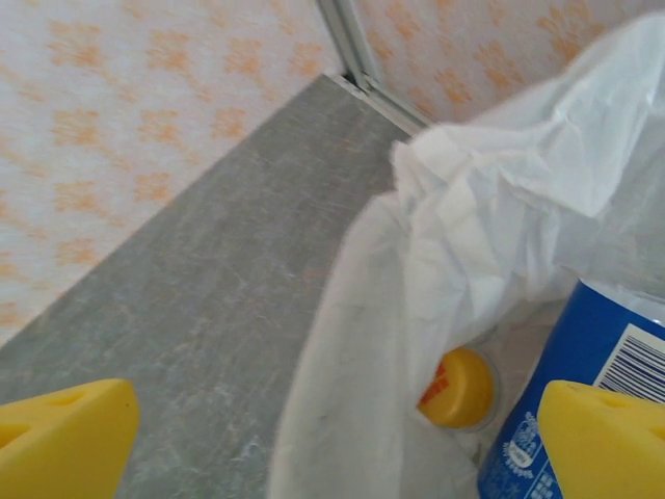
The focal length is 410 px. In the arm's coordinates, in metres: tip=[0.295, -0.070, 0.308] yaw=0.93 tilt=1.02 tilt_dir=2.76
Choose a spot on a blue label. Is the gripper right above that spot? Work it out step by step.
Blue label: pixel (601, 345)
Spot straight below the gripper: (371, 412)
Error right in the picture ≈ 0.062 m
Error up in the picture ≈ 0.015 m
Picture right, in the arm's axes = (cos(yaw), sin(yaw)) = (cos(0.93), sin(0.93)) = (0.598, 0.802)
Picture up, in the arm's axes = (-sin(yaw), cos(yaw)) = (-0.802, 0.598)
Move = error right × picture right + error up × picture up = 0.062 × (0.598, 0.802) + 0.015 × (-0.802, 0.598) = (0.025, 0.059) m
Goal = tip + move = (0.295, -0.070) + (0.025, 0.059) = (0.320, -0.011) m
Distance to move = √(0.025² + 0.059²) = 0.064 m
Lined up (within 0.02 m)? 0.064 ≥ 0.02, so no
